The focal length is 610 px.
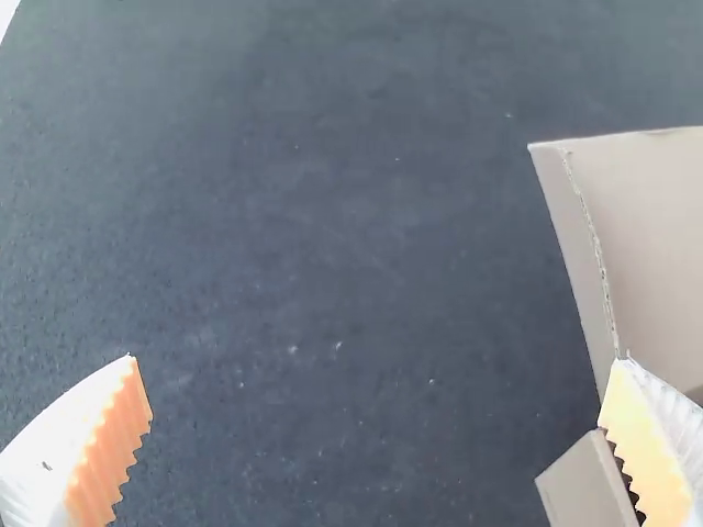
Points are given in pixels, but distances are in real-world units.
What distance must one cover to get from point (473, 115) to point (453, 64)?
0.07m

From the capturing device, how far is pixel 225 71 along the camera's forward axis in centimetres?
47.4

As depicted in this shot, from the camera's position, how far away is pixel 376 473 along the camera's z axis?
11.77 inches

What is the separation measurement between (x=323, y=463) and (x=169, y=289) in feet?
0.47

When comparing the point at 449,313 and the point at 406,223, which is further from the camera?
the point at 406,223

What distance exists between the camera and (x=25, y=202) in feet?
1.28

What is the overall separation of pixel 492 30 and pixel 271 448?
1.406 ft

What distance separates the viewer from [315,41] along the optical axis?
503 millimetres

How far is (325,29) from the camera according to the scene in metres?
0.52

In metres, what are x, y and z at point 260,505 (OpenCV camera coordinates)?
(-0.060, 0.118, 0.285)

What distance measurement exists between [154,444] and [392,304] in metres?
0.16

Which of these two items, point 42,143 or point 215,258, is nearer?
point 215,258

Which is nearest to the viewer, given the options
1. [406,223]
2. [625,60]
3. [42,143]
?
[406,223]

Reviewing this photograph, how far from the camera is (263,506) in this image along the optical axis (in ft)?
0.94

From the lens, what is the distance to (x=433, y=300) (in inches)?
14.14

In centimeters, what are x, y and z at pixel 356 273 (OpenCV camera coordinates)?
(-1.4, 0.0, 36.7)

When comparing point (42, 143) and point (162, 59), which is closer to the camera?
point (42, 143)

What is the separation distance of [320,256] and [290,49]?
0.23m

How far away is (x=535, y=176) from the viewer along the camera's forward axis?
42.1cm

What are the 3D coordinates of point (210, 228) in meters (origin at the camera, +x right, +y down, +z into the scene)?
(-0.109, -0.030, 0.381)

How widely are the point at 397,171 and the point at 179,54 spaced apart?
245 mm

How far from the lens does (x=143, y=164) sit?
0.41m

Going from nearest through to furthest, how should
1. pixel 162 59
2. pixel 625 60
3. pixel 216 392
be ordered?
1. pixel 216 392
2. pixel 162 59
3. pixel 625 60
